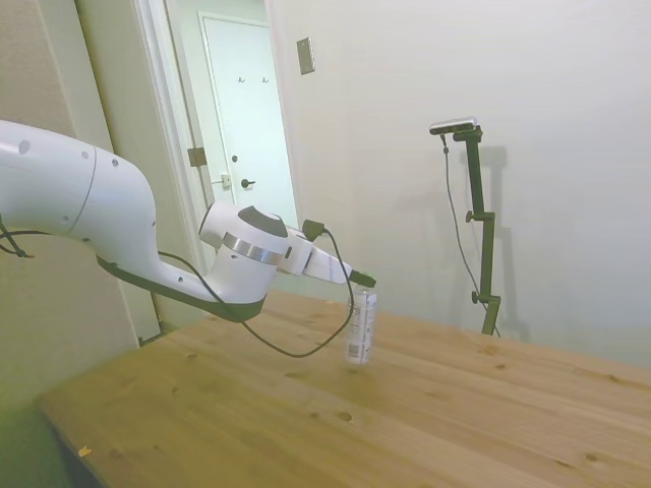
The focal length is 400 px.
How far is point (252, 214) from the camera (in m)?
0.614
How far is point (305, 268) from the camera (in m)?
0.692
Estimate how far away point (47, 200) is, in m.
0.410
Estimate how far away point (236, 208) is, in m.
0.690
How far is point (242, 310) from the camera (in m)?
0.612
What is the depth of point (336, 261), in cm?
69.0
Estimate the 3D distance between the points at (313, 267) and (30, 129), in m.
0.424
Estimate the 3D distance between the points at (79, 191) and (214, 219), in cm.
24.8
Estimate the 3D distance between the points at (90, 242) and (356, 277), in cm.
47.0
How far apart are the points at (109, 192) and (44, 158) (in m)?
0.066
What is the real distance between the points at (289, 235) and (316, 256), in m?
0.070
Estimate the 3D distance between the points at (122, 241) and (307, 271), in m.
0.302
